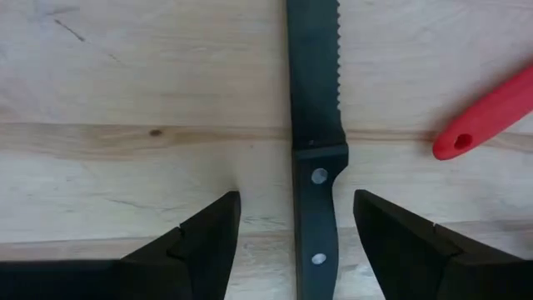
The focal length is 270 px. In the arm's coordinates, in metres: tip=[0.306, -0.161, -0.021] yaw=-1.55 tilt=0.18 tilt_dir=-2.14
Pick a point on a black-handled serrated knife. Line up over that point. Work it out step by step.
Black-handled serrated knife: pixel (315, 167)
Going straight down, the gripper lands at: (293, 199)
Error right in the picture ≈ 0.004 m
Error up in the picture ≈ 0.020 m
Picture right, in the arm's axes = (cos(yaw), sin(yaw)) = (cos(-1.55), sin(-1.55)) = (0.021, -1.000)
Picture up, in the arm's axes = (-sin(yaw), cos(yaw)) = (1.000, 0.021)
Move = error right · picture right + error up · picture up = 0.004 · (0.021, -1.000) + 0.020 · (1.000, 0.021) = (0.020, -0.004) m
Target = tip + move = (0.306, -0.161) + (0.020, -0.004) = (0.326, -0.165) m
Length of the move = √(0.020² + (-0.004)²) = 0.02040 m
Lined up to begin with (within 0.02 m)? 0.02040 ≥ 0.02, so no
